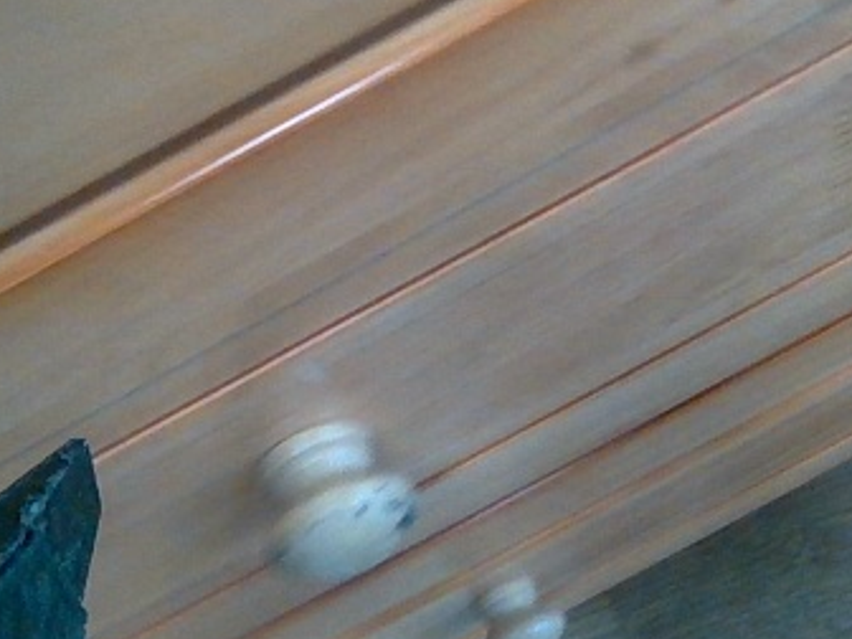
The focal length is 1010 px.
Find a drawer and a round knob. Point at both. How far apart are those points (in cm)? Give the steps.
Drawer: pixel (668, 480), depth ≈ 26.2 cm
Round knob: pixel (346, 518), depth ≈ 15.4 cm
Difference in the image plane ≈ 8.0 cm
Depth difference = 26.2 - 15.4 = 10.8 cm
Distance = √(difference in the image plane² + depth difference²) = √(8.0² + 10.8²) = 13.4 cm
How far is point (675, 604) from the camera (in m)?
0.44
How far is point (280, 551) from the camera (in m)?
0.15
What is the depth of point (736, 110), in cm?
13.0
